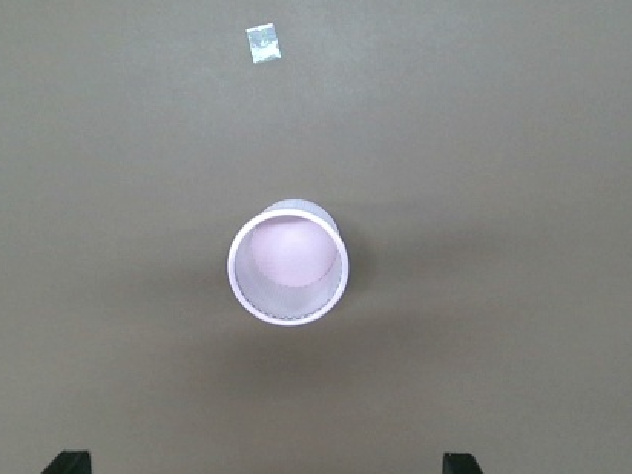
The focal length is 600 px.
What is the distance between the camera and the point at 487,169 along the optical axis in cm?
52.6

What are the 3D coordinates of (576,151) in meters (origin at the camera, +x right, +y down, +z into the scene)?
(0.228, -0.075, 0.524)

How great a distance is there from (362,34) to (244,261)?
217 millimetres

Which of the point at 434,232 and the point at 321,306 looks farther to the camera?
the point at 434,232

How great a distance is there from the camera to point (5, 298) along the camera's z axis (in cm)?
54.8

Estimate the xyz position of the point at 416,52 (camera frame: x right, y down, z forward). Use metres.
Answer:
(0.086, -0.157, 0.509)

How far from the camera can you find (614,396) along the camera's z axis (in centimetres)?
56.4

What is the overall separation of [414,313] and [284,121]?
210mm

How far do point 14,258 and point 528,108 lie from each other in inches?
18.92

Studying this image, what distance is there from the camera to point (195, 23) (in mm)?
505

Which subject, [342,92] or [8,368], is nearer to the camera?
[342,92]

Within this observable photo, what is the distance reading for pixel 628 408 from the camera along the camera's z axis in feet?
1.86

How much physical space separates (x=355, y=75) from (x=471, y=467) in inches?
16.59

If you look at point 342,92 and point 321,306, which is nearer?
point 321,306

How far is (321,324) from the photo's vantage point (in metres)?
0.55

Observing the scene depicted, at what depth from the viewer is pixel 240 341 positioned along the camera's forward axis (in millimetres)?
554

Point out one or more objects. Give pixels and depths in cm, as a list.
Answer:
- pink cup [289, 264]: 52.4 cm

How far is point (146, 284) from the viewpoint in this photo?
545 millimetres
